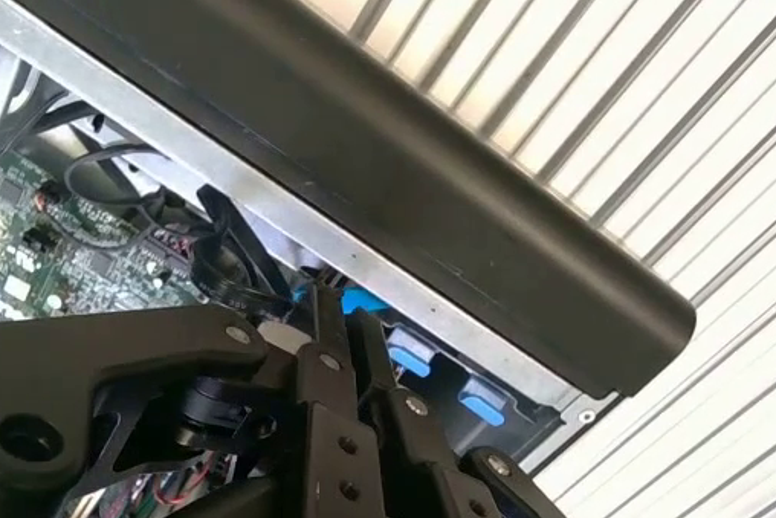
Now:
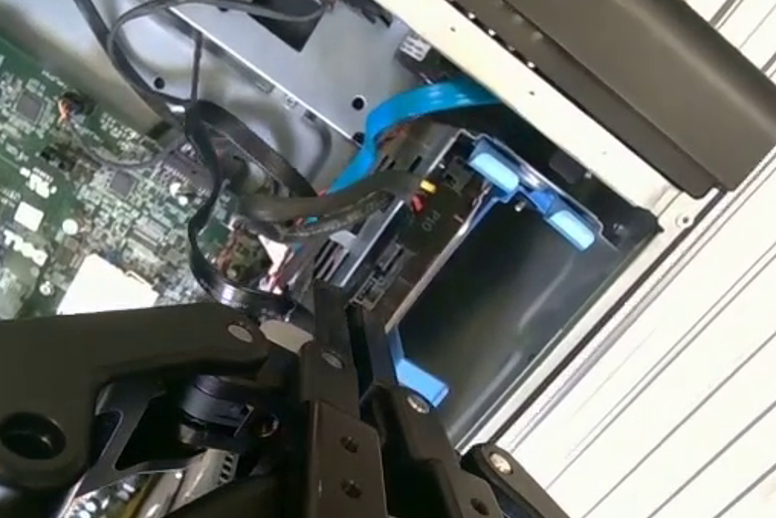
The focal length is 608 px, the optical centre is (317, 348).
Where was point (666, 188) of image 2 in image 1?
[567, 390]
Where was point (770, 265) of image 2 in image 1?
[744, 346]
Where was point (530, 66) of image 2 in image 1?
[432, 288]
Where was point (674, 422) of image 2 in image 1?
[642, 483]
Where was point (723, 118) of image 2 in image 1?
[621, 335]
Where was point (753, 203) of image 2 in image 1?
[729, 289]
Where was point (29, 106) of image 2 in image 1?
[11, 191]
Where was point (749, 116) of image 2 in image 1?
[647, 334]
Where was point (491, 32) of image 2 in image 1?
[391, 258]
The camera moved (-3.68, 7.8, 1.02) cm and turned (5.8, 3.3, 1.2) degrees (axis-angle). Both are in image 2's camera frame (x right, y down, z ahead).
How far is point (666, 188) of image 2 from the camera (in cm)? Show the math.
Same point in image 1: (567, 390)
Lens distortion: small
Without the rotation = (567, 390) rotated by (-5.8, -3.3, -1.2) degrees = (531, 446)
Parallax in y = 446 - 188 = 258 px
Pixels from centre = 446 - 348 = 98 px
Depth = (focal length * move down - pixels from centre * move ahead) / parallax = (608 * 7.8 - 98 * 1.02) / 258 = (4742.4 - 99.96) / 258 = 4642.44 / 258 = 18.0 cm
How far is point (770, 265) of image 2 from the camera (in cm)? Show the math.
Same point in image 1: (744, 346)
Lens distortion: small
Without the rotation = (744, 346) rotated by (-5.8, -3.3, -1.2) degrees = (696, 398)
Parallax in y = 398 - 265 = 133 px
Pixels from centre = 398 - 348 = 50 px
Depth = (focal length * move down - pixels from centre * move ahead) / parallax = (608 * 7.8 - 50 * 1.02) / 133 = (4742.4 - 51) / 133 = 4691.4 / 133 = 35.3 cm
